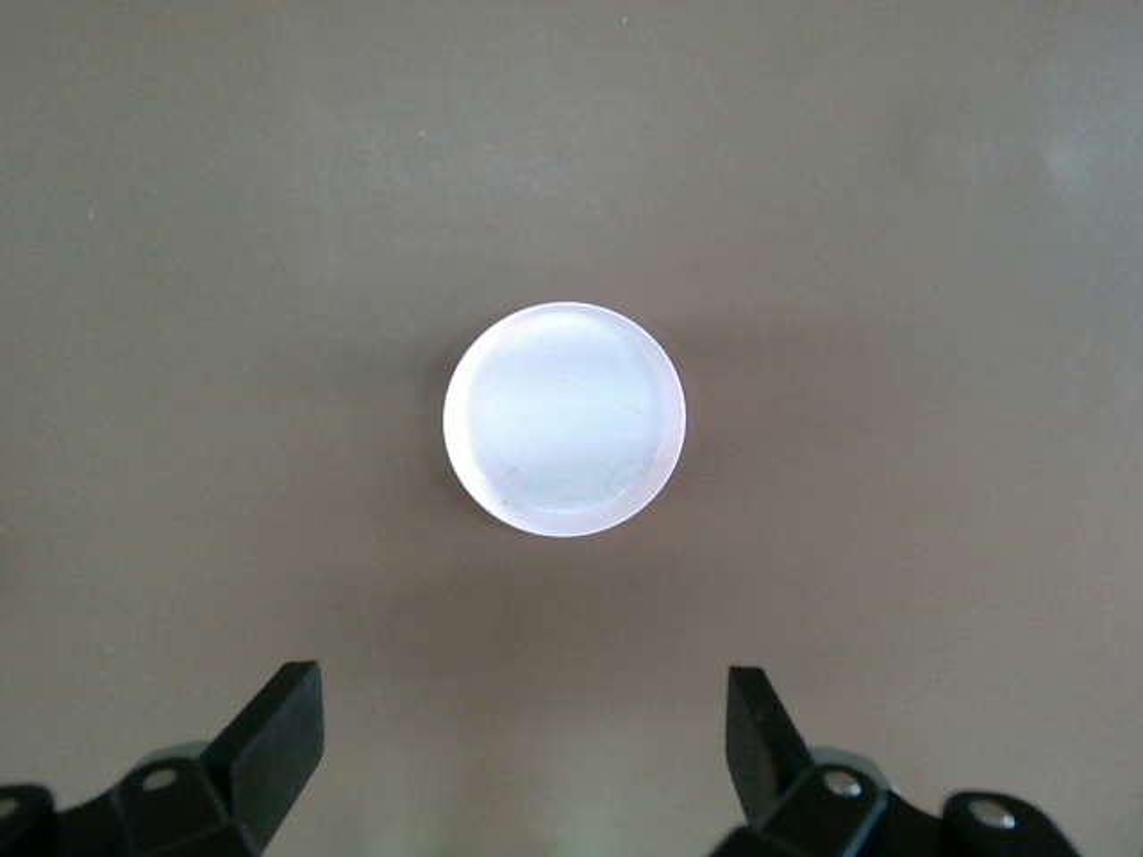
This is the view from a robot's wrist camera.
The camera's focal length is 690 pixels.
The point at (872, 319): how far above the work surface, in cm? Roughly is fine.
0 centimetres
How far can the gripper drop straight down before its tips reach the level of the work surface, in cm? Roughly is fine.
38 centimetres
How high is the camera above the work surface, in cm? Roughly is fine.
53 centimetres
